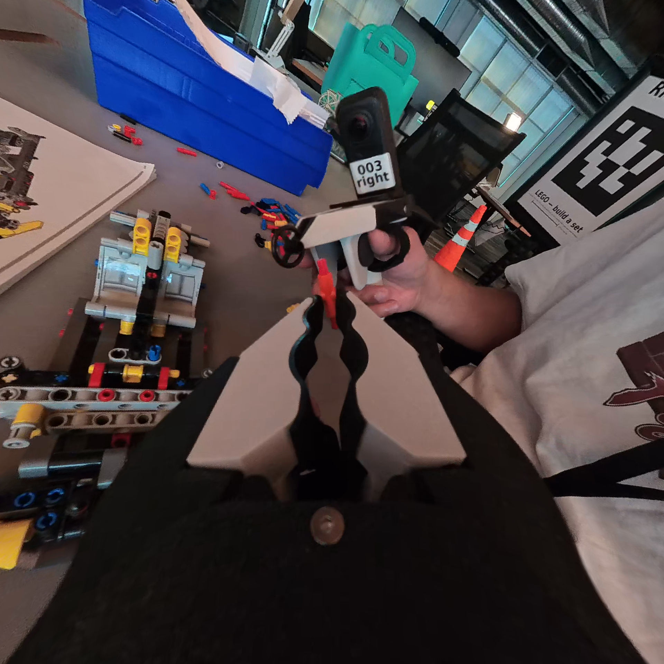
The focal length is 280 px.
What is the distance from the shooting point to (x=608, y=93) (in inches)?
170.10

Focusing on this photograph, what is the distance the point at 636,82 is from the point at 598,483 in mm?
761

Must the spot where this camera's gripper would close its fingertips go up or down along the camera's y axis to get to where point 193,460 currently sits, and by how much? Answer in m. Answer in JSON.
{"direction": "down", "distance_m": 0.044}

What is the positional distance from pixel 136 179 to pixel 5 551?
30.1cm

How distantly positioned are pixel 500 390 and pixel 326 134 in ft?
1.308

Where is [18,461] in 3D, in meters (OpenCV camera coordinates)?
(-0.137, 0.057, 0.122)

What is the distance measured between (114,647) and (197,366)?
15.5 cm

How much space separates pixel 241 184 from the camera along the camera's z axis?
39.0 cm

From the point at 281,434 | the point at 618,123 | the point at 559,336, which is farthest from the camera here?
the point at 618,123

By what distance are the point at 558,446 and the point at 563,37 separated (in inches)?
255.50

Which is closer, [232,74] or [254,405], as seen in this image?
[254,405]

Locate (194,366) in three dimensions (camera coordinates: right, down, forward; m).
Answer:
(-0.088, 0.022, 0.179)

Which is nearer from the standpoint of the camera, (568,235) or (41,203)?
(41,203)

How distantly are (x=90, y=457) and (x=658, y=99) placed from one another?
2.944 feet

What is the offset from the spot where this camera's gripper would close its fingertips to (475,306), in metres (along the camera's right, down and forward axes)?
(0.185, -0.018, 0.207)

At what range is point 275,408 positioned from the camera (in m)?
0.077

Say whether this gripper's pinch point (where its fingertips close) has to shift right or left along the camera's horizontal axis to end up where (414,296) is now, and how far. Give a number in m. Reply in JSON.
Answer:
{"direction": "right", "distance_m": 0.092}

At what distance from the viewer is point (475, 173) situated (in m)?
1.049

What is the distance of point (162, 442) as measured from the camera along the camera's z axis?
6.8cm

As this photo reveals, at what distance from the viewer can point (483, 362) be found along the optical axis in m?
0.359

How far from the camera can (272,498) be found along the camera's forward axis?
0.057m

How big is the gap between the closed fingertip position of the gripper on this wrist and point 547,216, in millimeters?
702

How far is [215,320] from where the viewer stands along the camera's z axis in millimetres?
224

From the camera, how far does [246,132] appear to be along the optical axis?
373 millimetres

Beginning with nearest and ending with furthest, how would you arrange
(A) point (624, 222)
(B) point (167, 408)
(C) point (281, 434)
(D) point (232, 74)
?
(C) point (281, 434), (B) point (167, 408), (A) point (624, 222), (D) point (232, 74)

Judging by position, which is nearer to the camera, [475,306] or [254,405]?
[254,405]

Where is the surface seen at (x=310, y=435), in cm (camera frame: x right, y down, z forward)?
(-1.5, 7.4, 19.9)
